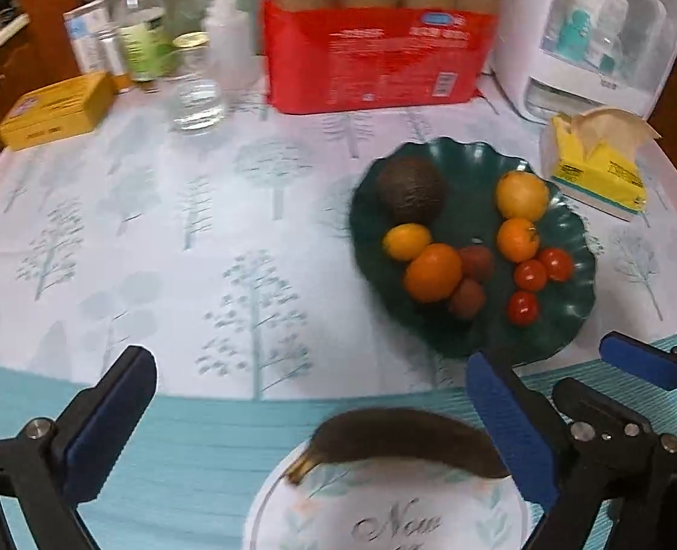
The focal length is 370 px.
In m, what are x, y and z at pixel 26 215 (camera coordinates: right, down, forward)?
(-0.370, -0.064, 0.322)

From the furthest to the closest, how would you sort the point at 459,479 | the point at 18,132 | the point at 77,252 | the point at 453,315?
1. the point at 18,132
2. the point at 77,252
3. the point at 453,315
4. the point at 459,479

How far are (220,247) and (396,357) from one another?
6.90 inches

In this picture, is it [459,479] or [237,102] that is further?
[237,102]

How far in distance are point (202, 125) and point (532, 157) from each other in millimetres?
408

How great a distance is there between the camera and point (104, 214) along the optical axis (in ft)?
1.074

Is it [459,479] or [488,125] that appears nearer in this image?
[459,479]

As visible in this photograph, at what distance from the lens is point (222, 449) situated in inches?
9.02

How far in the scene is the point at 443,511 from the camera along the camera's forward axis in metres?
0.213

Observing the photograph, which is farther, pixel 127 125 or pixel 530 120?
pixel 530 120

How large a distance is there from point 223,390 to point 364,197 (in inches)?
7.77

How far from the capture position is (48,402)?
8.86 inches

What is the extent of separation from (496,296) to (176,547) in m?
0.315

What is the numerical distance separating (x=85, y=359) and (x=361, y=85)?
1.315 ft

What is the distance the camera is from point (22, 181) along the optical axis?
0.351 metres

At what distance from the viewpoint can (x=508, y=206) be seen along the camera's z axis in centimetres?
31.3

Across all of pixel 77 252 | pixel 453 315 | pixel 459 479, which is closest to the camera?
pixel 459 479

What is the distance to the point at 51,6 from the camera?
1.124ft

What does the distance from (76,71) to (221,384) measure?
0.595 m

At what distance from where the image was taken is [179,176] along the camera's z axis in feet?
1.174

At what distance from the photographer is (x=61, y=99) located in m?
0.372

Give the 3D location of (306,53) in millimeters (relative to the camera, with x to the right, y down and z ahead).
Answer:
(-29, -227, 331)

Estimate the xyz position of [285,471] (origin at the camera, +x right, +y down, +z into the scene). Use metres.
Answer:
(-0.033, 0.134, 0.224)
